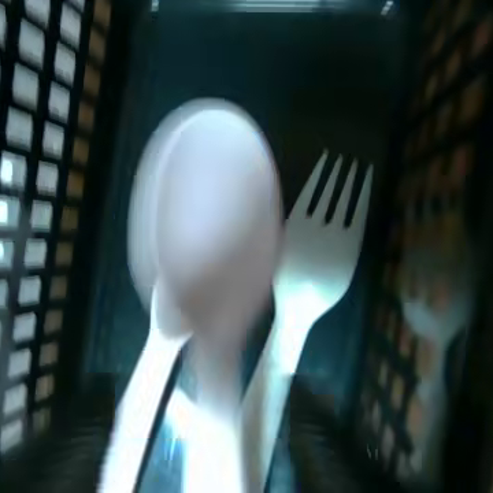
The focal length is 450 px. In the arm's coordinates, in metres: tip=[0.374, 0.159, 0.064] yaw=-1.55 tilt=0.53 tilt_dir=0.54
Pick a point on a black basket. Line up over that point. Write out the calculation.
Black basket: at (416, 86)
Going straight down, the gripper lands at: (251, 347)
Gap right in the image ≈ 0.055 m
Gap up in the image ≈ 0.089 m
Image right, in the arm's axes = (cos(yaw), sin(yaw)) = (cos(-1.55), sin(-1.55)) = (0.021, -1.000)
Image up, in the arm's axes = (-sin(yaw), cos(yaw)) = (1.000, 0.021)
Move = gap right * image right + gap up * image up = 0.055 * (0.021, -1.000) + 0.089 * (1.000, 0.021) = (0.090, -0.053) m
New position = tip + move = (0.374, 0.159) + (0.090, -0.053) = (0.464, 0.106) m
Distance to move = sqrt(0.090^2 + (-0.053)^2) = 0.104 m
Already lined up (within 0.02 m)? 0.104 >= 0.02, so no
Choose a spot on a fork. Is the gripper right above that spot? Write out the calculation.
Fork: at (317, 281)
Going straight down, the gripper lands at: (251, 347)
Gap right in the image ≈ 0.024 m
Gap up in the image ≈ 0.025 m
Image right, in the arm's axes = (cos(yaw), sin(yaw)) = (cos(-1.55), sin(-1.55)) = (0.021, -1.000)
Image up, in the arm's axes = (-sin(yaw), cos(yaw)) = (1.000, 0.021)
Move = gap right * image right + gap up * image up = 0.024 * (0.021, -1.000) + 0.025 * (1.000, 0.021) = (0.026, -0.023) m
New position = tip + move = (0.374, 0.159) + (0.026, -0.023) = (0.400, 0.136) m
Distance to move = sqrt(0.026^2 + (-0.023)^2) = 0.035 m
Lined up (within 0.02 m)? 0.035 >= 0.02, so no
